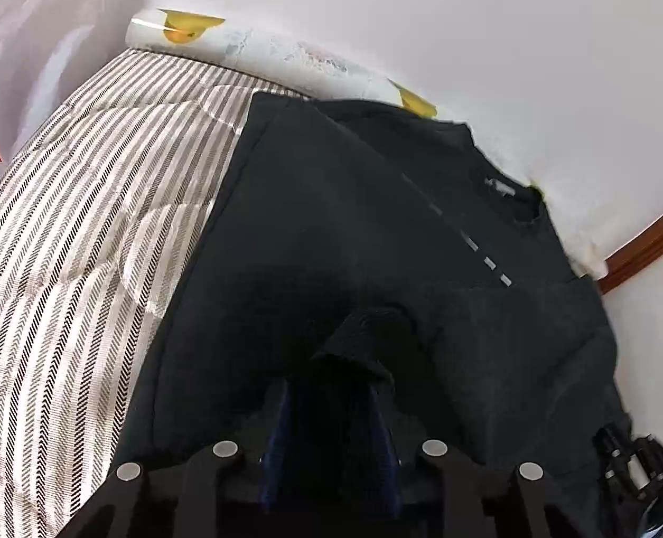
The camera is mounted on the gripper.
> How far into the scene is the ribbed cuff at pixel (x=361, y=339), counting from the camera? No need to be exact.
About 5 inches.
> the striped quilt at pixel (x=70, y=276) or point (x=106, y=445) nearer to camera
Point (x=106, y=445).
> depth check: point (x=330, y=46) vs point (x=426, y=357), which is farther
Point (x=330, y=46).
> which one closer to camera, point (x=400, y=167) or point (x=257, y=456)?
Point (x=257, y=456).
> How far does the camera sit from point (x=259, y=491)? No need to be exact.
About 2 inches.
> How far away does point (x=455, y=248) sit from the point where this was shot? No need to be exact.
About 9 inches.
